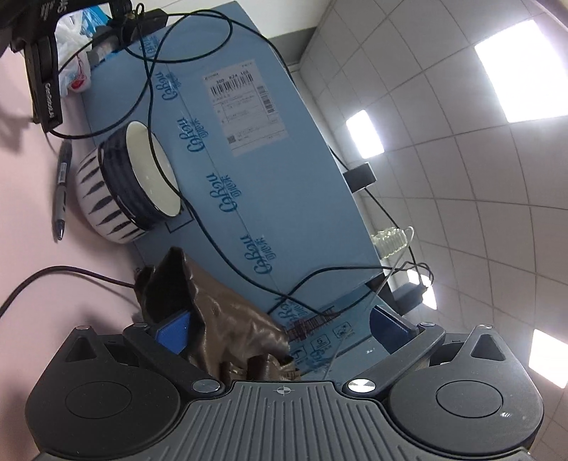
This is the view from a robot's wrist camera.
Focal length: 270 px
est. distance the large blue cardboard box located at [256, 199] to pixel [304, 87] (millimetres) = 4423
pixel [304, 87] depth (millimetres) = 3919
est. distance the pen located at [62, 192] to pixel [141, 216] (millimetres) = 83
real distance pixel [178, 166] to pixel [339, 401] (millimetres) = 318
